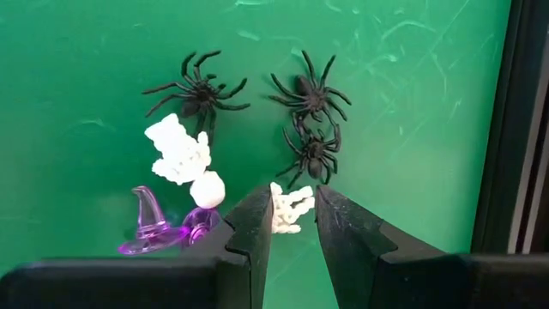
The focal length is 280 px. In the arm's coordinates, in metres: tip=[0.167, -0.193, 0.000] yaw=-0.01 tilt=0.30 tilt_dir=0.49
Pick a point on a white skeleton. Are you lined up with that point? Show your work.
White skeleton: pixel (290, 207)
Going straight down, the gripper lands at: (294, 195)
Offset right in the picture ≈ -0.002 m
Offset up in the picture ≈ -0.004 m
Picture right, in the arm's axes = (cos(yaw), sin(yaw)) = (cos(-0.01), sin(-0.01)) = (1.000, -0.010)
Picture up, in the arm's axes = (-sin(yaw), cos(yaw)) = (0.010, 1.000)
Move = offset right × picture right + offset up × picture up = -0.002 × (1.000, -0.010) + (-0.004) × (0.010, 1.000) = (-0.002, -0.004) m
Target = tip + move = (0.167, -0.193) + (-0.002, -0.004) = (0.165, -0.197) m
Length of the move = √((-0.002)² + (-0.004)²) = 0.004 m
Lined up (within 0.02 m)? 0.004 < 0.02, so yes
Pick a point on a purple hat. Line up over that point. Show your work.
Purple hat: pixel (147, 225)
Going straight down, the gripper lands at: (294, 195)
Offset right in the picture ≈ -0.057 m
Offset up in the picture ≈ -0.007 m
Picture right, in the arm's axes = (cos(yaw), sin(yaw)) = (cos(-0.01), sin(-0.01)) = (1.000, -0.010)
Picture up, in the arm's axes = (-sin(yaw), cos(yaw)) = (0.010, 1.000)
Move = offset right × picture right + offset up × picture up = -0.057 × (1.000, -0.010) + (-0.007) × (0.010, 1.000) = (-0.057, -0.006) m
Target = tip + move = (0.167, -0.193) + (-0.057, -0.006) = (0.110, -0.199) m
Length of the move = √((-0.057)² + (-0.006)²) = 0.057 m
Lined up before moving (within 0.02 m)? 0.057 ≥ 0.02, so no
